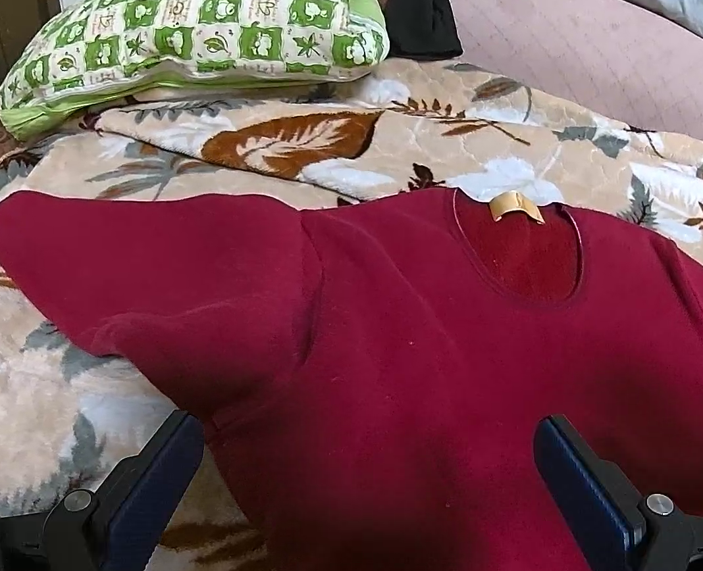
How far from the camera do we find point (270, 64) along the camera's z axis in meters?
0.364

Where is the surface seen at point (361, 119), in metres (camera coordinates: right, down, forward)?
(0.008, -0.158, 0.362)

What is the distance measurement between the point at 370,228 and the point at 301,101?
247 millimetres

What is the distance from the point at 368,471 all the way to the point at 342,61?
370mm

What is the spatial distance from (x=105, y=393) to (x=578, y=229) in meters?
0.334

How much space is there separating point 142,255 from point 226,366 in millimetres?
133

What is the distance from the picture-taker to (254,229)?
218 mm

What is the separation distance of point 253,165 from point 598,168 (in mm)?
324

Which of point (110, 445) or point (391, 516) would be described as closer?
point (391, 516)

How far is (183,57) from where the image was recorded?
35.2 cm

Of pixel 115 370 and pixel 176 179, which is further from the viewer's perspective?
pixel 176 179

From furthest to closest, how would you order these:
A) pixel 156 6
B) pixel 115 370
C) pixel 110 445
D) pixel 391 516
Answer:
1. pixel 156 6
2. pixel 115 370
3. pixel 110 445
4. pixel 391 516

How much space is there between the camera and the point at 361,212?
272 mm

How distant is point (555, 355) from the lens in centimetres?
21.1

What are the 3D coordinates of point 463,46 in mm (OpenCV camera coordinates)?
(135, -302, 431)

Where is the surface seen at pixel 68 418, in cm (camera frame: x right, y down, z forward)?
(-15.5, 6.9, 17.2)

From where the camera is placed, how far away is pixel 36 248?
0.846 feet

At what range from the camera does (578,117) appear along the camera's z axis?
0.424m

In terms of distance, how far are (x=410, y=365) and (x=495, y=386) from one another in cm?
4.7

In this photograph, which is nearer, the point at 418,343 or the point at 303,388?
the point at 303,388

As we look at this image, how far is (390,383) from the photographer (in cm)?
18.1

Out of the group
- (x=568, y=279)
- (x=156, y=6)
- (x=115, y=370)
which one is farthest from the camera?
(x=156, y=6)

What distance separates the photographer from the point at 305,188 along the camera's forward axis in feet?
1.024
